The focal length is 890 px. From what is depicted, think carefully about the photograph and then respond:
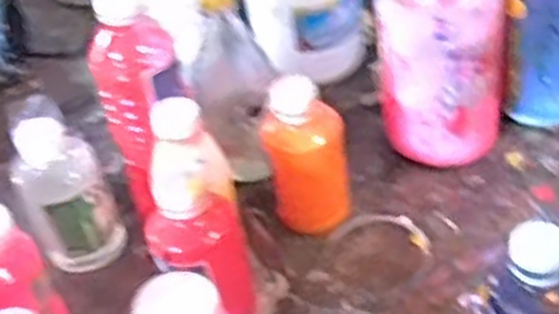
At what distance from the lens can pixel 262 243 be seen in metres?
0.702

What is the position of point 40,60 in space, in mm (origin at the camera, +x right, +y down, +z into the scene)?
(-250, -101, 959)

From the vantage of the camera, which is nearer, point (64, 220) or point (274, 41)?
point (64, 220)

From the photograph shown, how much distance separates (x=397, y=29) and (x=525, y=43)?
117 millimetres

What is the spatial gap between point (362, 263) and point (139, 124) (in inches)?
7.90

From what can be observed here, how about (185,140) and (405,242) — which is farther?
(405,242)

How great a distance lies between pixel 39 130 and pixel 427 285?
309mm

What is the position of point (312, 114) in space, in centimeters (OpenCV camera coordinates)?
(2.5, -3.2, 67.5)

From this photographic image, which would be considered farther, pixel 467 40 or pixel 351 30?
pixel 351 30

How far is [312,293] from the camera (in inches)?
26.62

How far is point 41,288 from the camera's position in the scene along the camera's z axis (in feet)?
2.120

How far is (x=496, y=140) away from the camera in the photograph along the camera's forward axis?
2.514 ft

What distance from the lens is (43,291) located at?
64.7cm

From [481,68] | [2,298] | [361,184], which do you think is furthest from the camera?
[361,184]

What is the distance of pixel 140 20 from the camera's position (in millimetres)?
652

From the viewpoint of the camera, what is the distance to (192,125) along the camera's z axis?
0.633 m

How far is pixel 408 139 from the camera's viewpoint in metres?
0.759

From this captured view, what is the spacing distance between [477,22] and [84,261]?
1.199ft

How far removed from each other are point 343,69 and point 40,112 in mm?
329

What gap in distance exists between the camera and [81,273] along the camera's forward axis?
0.726 metres

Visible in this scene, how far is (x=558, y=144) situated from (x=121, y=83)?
0.375 m

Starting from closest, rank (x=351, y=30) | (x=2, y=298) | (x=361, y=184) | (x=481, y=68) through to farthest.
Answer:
(x=2, y=298) → (x=481, y=68) → (x=361, y=184) → (x=351, y=30)

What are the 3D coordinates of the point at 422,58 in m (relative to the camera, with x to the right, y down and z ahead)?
(0.112, -0.077, 0.693)
